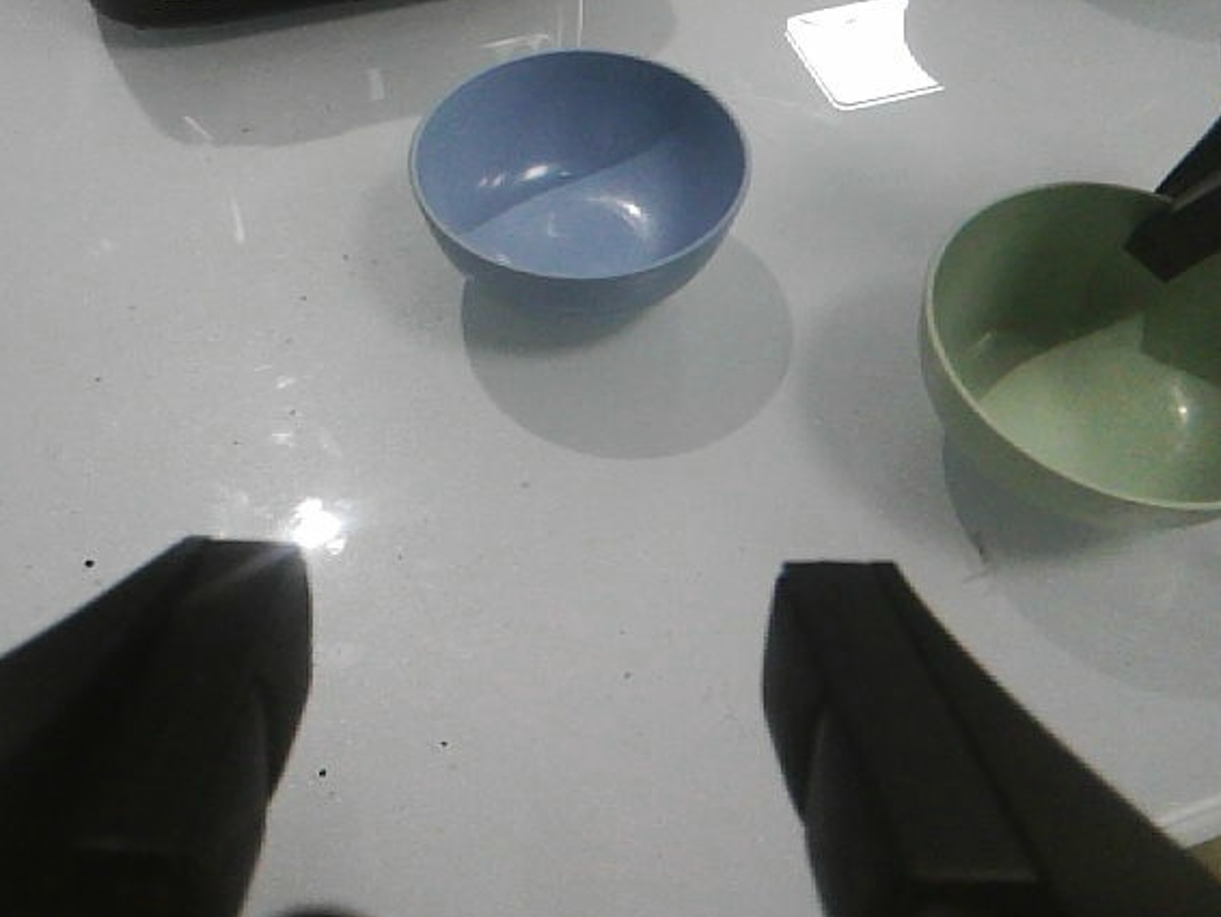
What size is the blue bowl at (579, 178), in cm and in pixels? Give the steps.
Real size ≈ 13.0 cm
Opposite edges: (413, 181), (745, 181)
Size in the image = 745 - 413 = 332 px
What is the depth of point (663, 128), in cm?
46.2
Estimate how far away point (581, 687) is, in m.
0.346
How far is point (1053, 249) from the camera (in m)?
0.402
